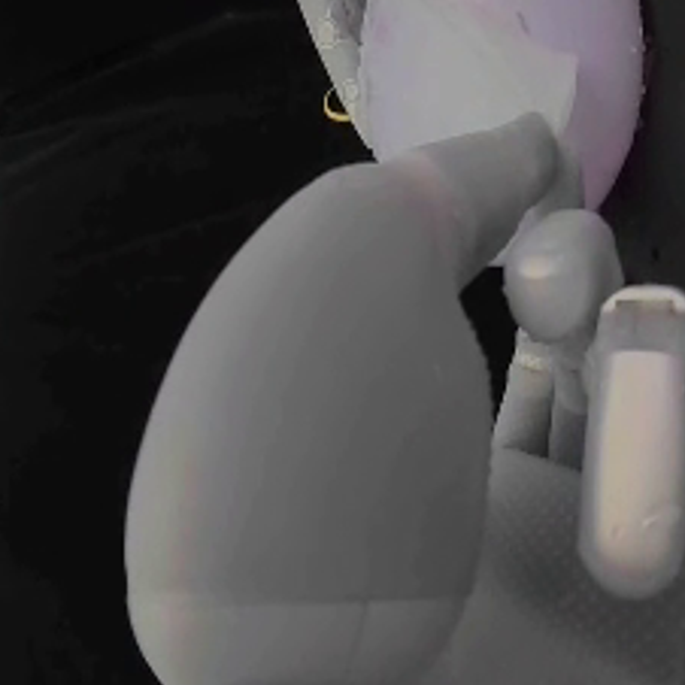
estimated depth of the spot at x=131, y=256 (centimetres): 93
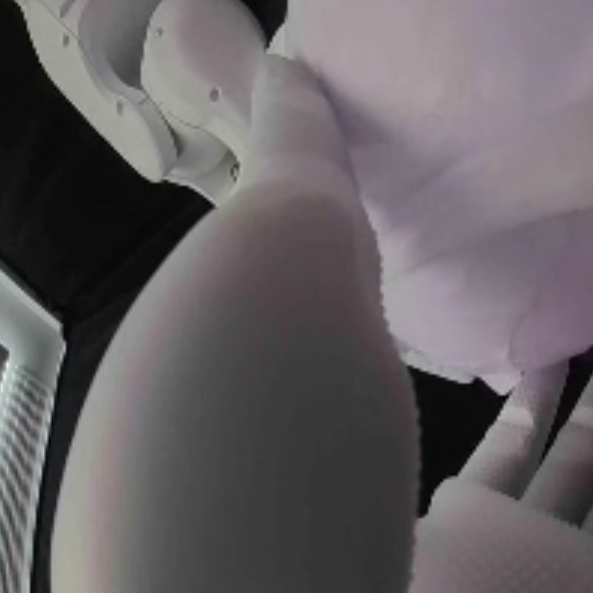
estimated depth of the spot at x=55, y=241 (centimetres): 143
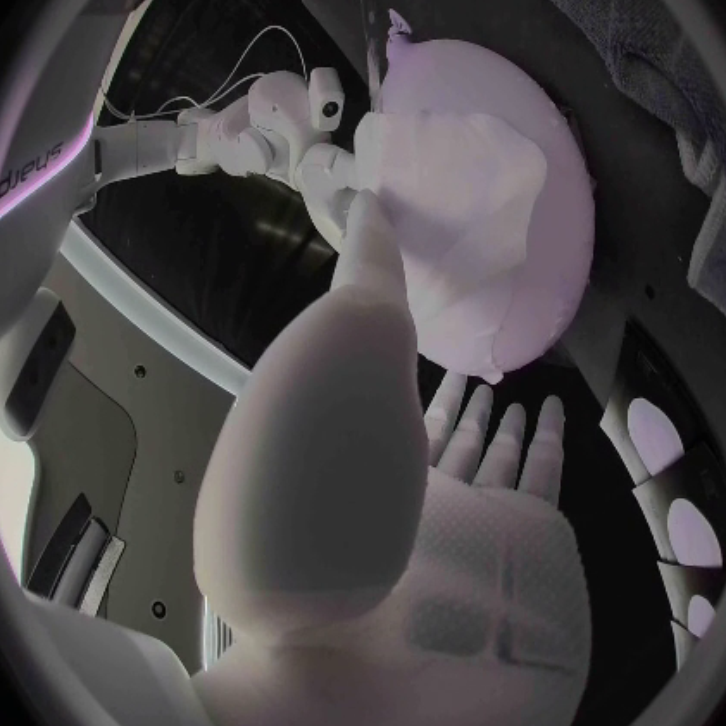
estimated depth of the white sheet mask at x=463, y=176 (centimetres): 8
